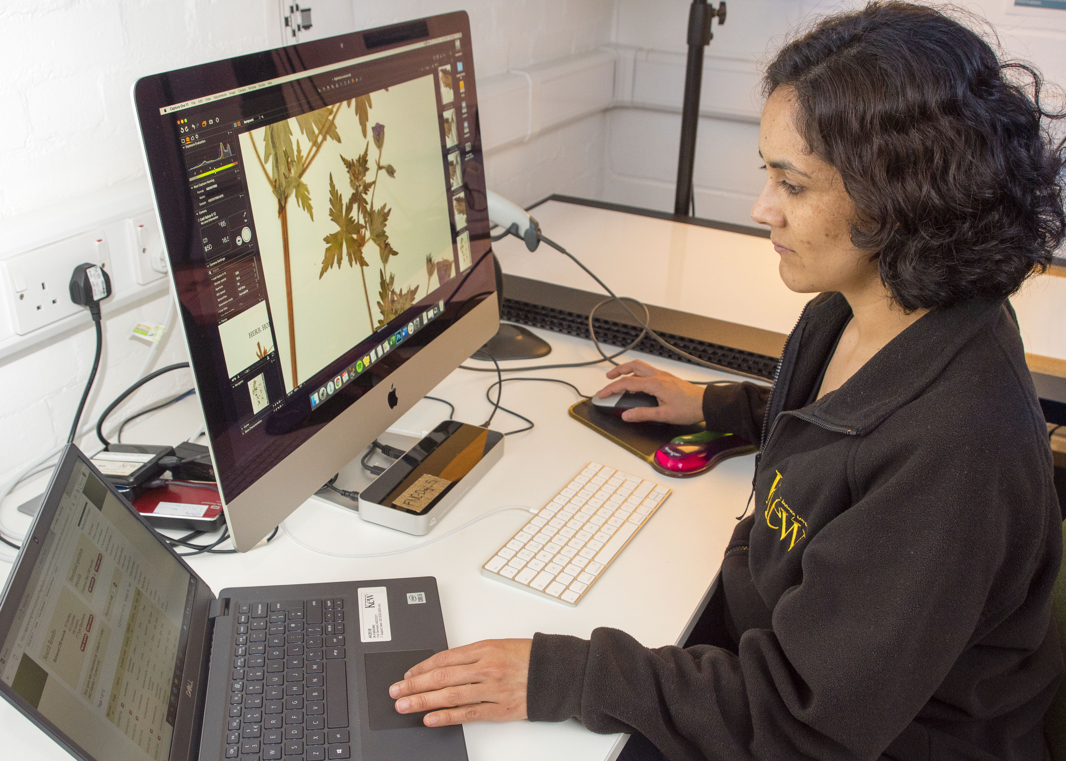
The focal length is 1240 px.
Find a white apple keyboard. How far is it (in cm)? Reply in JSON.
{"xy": [577, 533], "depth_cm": 136.3}
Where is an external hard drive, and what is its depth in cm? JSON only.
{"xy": [431, 477], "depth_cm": 142.0}
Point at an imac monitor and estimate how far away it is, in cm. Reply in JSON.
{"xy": [321, 247], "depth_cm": 125.1}
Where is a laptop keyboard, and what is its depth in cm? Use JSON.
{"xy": [289, 683], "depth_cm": 113.0}
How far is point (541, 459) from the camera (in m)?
1.517
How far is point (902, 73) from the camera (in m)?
1.138
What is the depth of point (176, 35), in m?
1.511
